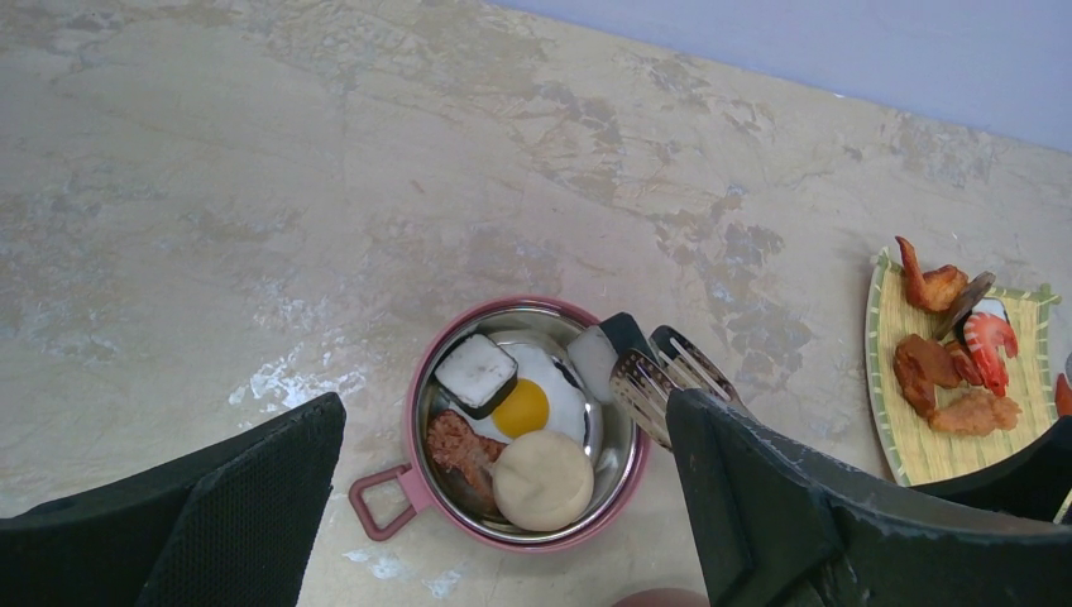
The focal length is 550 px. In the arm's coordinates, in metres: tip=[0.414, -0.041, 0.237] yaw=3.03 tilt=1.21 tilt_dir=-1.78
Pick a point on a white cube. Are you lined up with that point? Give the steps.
White cube: pixel (477, 368)
Spot straight below the gripper: (444, 458)
Gap right in the image ≈ 0.015 m
Gap up in the image ≈ 0.052 m
Image right, in the arm's axes = (cos(yaw), sin(yaw)) = (cos(3.03), sin(3.03)) = (-0.994, 0.111)
Image up, in the arm's axes = (-sin(yaw), cos(yaw)) = (-0.111, -0.994)
Move = gap right × image right + gap up × image up = 0.015 × (-0.994, 0.111) + 0.052 × (-0.111, -0.994) = (-0.021, -0.050) m
Target = tip + move = (0.414, -0.041) + (-0.021, -0.050) = (0.393, -0.091) m
Distance to move = √((-0.021)² + (-0.050)²) = 0.054 m
Lined up (within 0.02 m)? 0.054 ≥ 0.02, so no
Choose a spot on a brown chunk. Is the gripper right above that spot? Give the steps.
Brown chunk: pixel (453, 443)
Spot straight below the gripper: (444, 458)
Gap right in the image ≈ 0.004 m
Gap up in the image ≈ 0.009 m
Image right, in the arm's axes = (cos(yaw), sin(yaw)) = (cos(3.03), sin(3.03)) = (-0.994, 0.111)
Image up, in the arm's axes = (-sin(yaw), cos(yaw)) = (-0.111, -0.994)
Move = gap right × image right + gap up × image up = 0.004 × (-0.994, 0.111) + 0.009 × (-0.111, -0.994) = (-0.005, -0.009) m
Target = tip + move = (0.414, -0.041) + (-0.005, -0.009) = (0.409, -0.050) m
Distance to move = √((-0.005)² + (-0.009)²) = 0.010 m
Lined up (within 0.02 m)? 0.010 < 0.02, so yes
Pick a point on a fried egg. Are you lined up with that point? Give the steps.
Fried egg: pixel (531, 400)
Spot straight below the gripper: (444, 458)
Gap right in the image ≈ 0.054 m
Gap up in the image ≈ 0.038 m
Image right, in the arm's axes = (cos(yaw), sin(yaw)) = (cos(3.03), sin(3.03)) = (-0.994, 0.111)
Image up, in the arm's axes = (-sin(yaw), cos(yaw)) = (-0.111, -0.994)
Move = gap right × image right + gap up × image up = 0.054 × (-0.994, 0.111) + 0.038 × (-0.111, -0.994) = (-0.058, -0.032) m
Target = tip + move = (0.414, -0.041) + (-0.058, -0.032) = (0.356, -0.073) m
Distance to move = √((-0.058)² + (-0.032)²) = 0.066 m
Lined up (within 0.02 m)? 0.066 ≥ 0.02, so no
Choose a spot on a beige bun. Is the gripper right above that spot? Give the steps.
Beige bun: pixel (544, 478)
Spot straight below the gripper: (444, 458)
Gap right in the image ≈ 0.053 m
Gap up in the image ≈ -0.013 m
Image right, in the arm's axes = (cos(yaw), sin(yaw)) = (cos(3.03), sin(3.03)) = (-0.994, 0.111)
Image up, in the arm's axes = (-sin(yaw), cos(yaw)) = (-0.111, -0.994)
Move = gap right × image right + gap up × image up = 0.053 × (-0.994, 0.111) + (-0.013) × (-0.111, -0.994) = (-0.051, 0.019) m
Target = tip + move = (0.414, -0.041) + (-0.051, 0.019) = (0.363, -0.022) m
Distance to move = √((-0.051)² + 0.019²) = 0.054 m
Lined up (within 0.02 m)? 0.054 ≥ 0.02, so no
